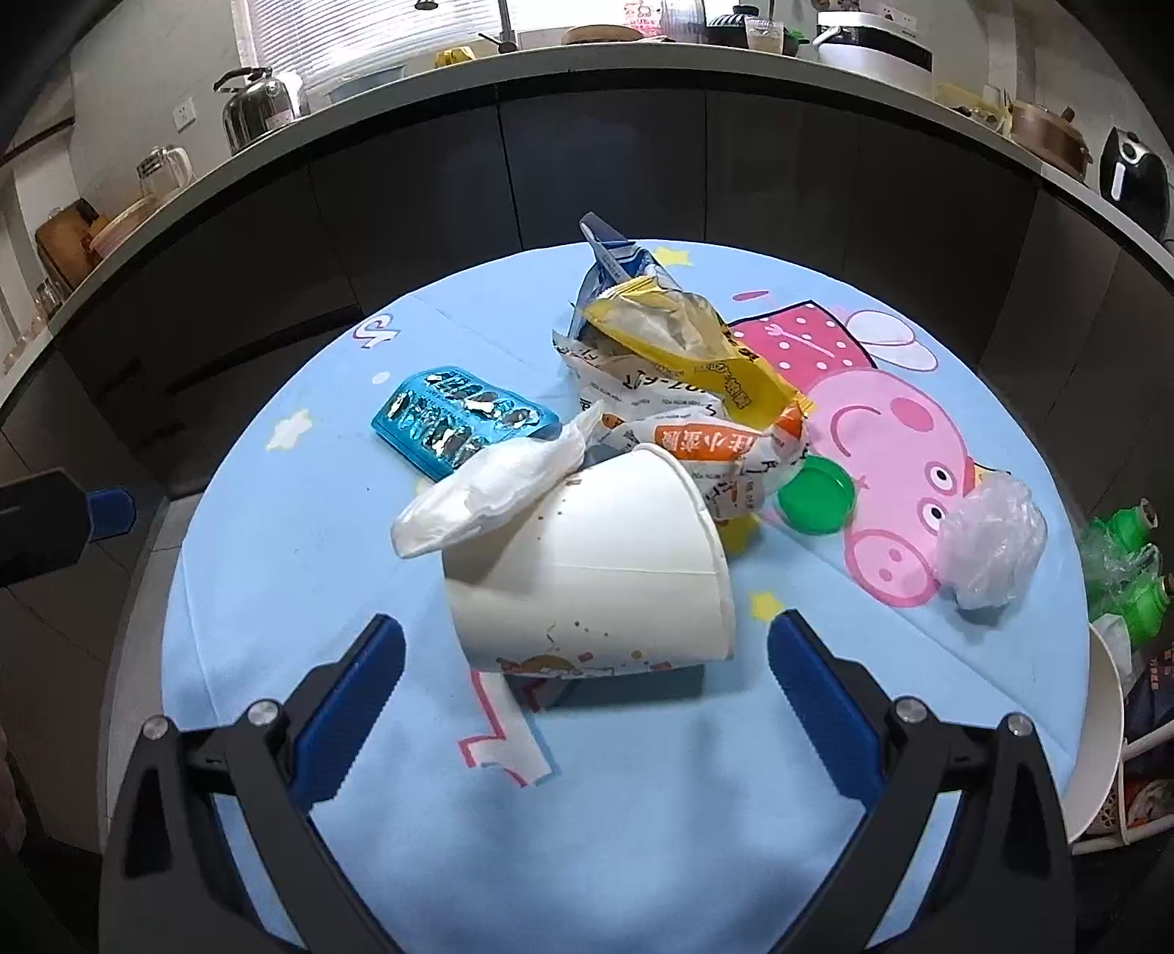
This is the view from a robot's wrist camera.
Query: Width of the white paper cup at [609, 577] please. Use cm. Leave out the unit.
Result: 8.2
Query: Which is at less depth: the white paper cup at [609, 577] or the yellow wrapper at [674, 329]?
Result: white paper cup
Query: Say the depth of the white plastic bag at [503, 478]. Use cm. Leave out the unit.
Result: 12.9
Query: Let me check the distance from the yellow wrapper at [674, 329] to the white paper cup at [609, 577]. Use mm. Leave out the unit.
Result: 137
